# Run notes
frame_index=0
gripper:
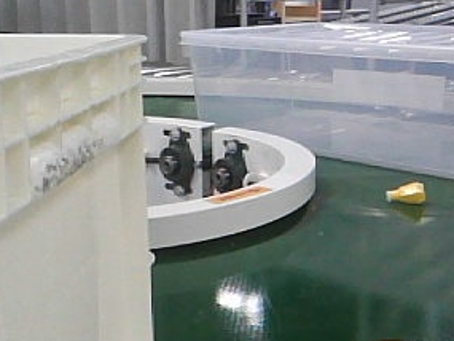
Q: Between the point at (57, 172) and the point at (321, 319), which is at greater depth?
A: the point at (321, 319)
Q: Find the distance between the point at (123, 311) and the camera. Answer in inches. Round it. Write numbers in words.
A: nineteen inches
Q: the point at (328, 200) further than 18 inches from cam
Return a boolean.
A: true
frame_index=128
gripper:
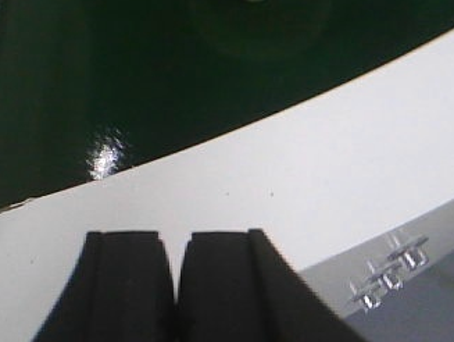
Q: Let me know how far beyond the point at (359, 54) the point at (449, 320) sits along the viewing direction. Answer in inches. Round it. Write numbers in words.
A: twenty-nine inches
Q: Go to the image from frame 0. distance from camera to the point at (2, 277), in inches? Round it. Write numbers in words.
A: twelve inches
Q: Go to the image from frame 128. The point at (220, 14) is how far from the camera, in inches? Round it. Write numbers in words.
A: fifteen inches
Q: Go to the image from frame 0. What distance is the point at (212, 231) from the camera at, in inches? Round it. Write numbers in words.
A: thirty-two inches
